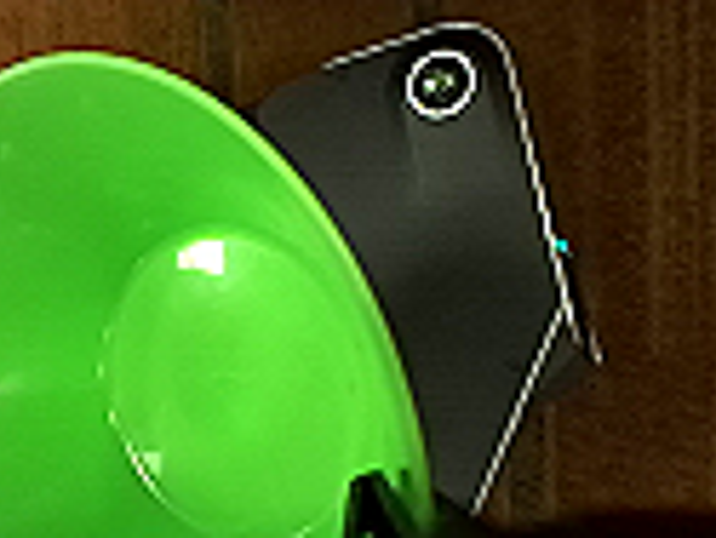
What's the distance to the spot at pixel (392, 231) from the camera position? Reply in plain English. The spot at pixel (392, 231) is at a depth of 0.449 m.
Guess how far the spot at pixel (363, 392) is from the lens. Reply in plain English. The depth of the spot at pixel (363, 392) is 0.133 m.
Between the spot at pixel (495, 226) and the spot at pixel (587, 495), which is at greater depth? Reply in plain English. Between the spot at pixel (495, 226) and the spot at pixel (587, 495), the one lying at greater depth is the spot at pixel (587, 495).
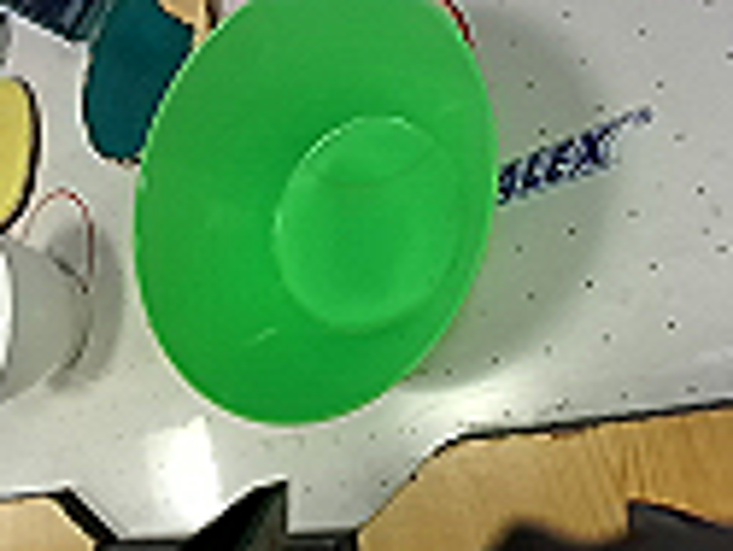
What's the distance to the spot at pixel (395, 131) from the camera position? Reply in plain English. The spot at pixel (395, 131) is at a depth of 0.299 m.
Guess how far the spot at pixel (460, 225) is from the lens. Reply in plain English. The depth of the spot at pixel (460, 225) is 0.272 m.
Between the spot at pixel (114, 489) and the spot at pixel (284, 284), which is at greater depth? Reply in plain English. Between the spot at pixel (114, 489) and the spot at pixel (284, 284), the one lying at greater depth is the spot at pixel (114, 489).
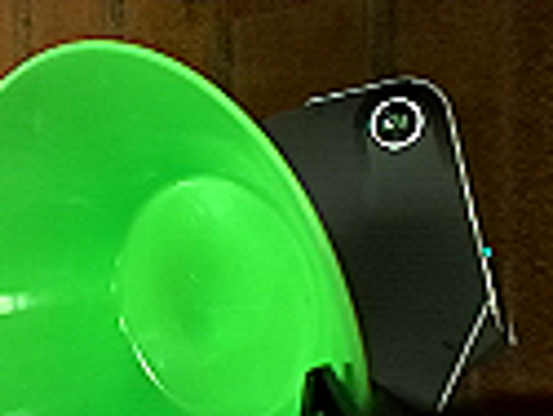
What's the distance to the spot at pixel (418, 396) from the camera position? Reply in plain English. The spot at pixel (418, 396) is at a depth of 0.399 m.
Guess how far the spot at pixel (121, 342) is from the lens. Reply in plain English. The depth of the spot at pixel (121, 342) is 0.188 m.
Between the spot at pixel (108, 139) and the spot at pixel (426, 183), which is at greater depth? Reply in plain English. Between the spot at pixel (108, 139) and the spot at pixel (426, 183), the one lying at greater depth is the spot at pixel (426, 183).
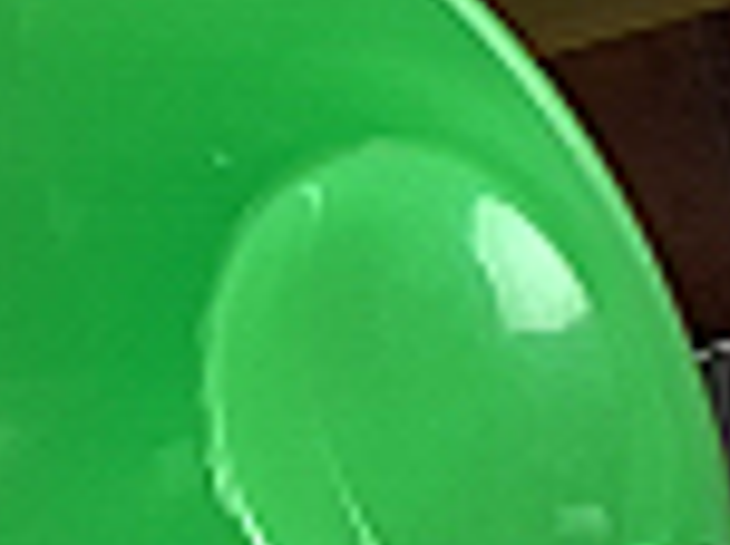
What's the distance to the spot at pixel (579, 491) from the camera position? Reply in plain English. The spot at pixel (579, 491) is at a depth of 0.153 m.
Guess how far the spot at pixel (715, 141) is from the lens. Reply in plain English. The depth of the spot at pixel (715, 141) is 0.918 m.
